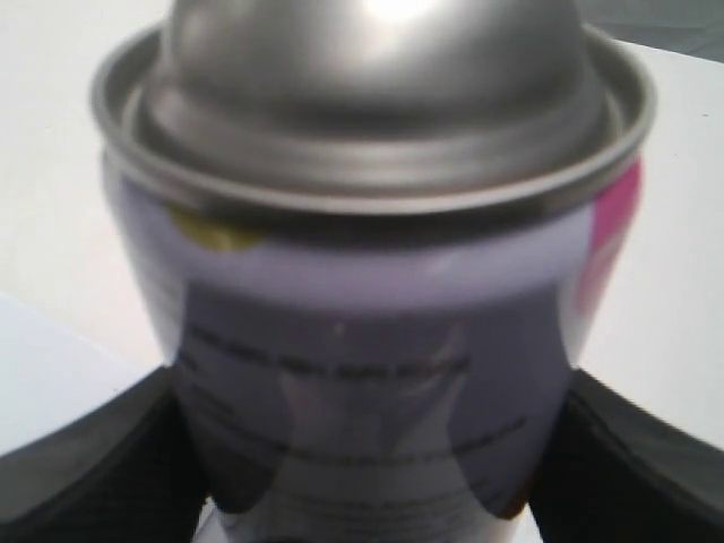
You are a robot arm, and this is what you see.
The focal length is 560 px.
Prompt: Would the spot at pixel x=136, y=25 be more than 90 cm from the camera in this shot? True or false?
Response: False.

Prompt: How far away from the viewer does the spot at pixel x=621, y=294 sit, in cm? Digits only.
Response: 20.8

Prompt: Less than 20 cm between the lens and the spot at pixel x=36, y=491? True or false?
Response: True.

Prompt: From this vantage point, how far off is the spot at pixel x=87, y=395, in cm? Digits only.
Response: 18.6

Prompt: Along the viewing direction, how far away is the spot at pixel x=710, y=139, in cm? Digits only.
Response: 26.8

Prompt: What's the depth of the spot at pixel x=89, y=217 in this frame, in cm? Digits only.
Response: 24.5

